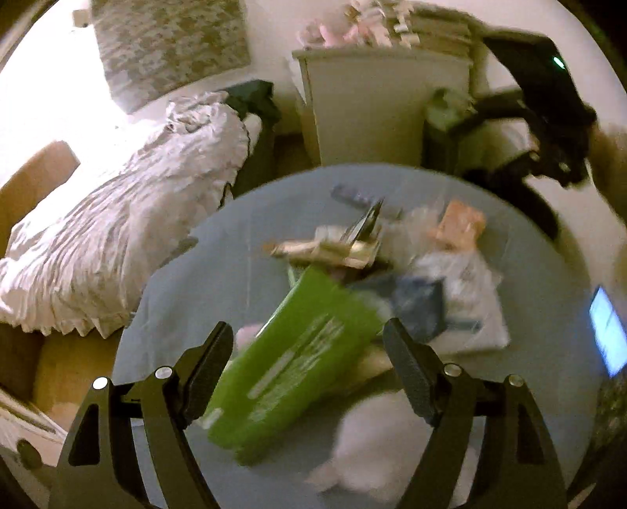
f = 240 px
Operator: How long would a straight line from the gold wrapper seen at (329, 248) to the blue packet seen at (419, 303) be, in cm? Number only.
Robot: 8.8
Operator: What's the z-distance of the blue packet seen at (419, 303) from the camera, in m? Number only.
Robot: 0.171
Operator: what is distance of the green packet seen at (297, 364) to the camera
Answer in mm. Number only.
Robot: 135
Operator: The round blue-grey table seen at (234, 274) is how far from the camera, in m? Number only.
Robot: 0.257
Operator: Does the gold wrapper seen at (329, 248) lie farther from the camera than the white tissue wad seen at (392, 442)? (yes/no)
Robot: yes
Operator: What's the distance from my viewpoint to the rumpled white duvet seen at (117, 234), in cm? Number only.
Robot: 47.3
